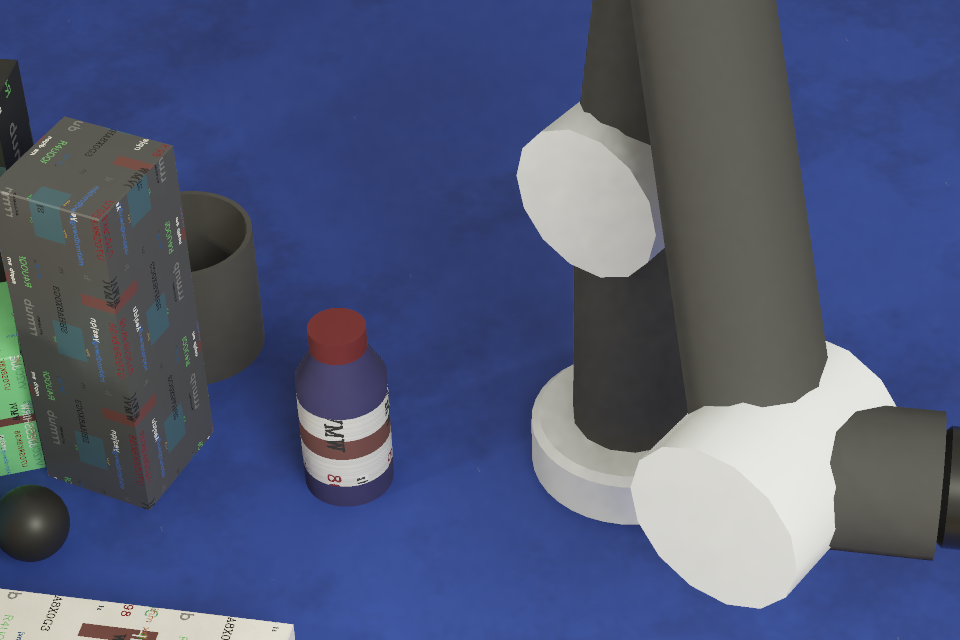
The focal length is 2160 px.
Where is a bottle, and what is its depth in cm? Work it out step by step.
Position in the image: (344, 412)
Endpoints: (298, 411), (388, 403)
Apparent span = √((388 − 298)² + (411 − 403)²) = 90 px
True span ≈ 4.6 cm
Depth = focal length × true span / apparent span = 2160 × 4.6 / 90 = 110.4 cm
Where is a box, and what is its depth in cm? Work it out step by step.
Position in the image: (105, 309)
Endpoints: (75, 119), (130, 503)
Apparent span = √((130 − 75)² + (503 − 119)²) = 388 px
True span ≈ 20.9 cm
Depth = focal length × true span / apparent span = 2160 × 20.9 / 388 = 116.4 cm
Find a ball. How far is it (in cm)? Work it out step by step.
Position in the image: (32, 523)
Endpoints: (35, 485), (35, 561)
Apparent span = 561 − 485 = 76 px
True span ≈ 3.9 cm
Depth = focal length × true span / apparent span = 2160 × 3.9 / 76 = 110.8 cm
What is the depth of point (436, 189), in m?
1.360
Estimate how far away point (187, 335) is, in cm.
113.4
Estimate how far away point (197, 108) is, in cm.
143.5
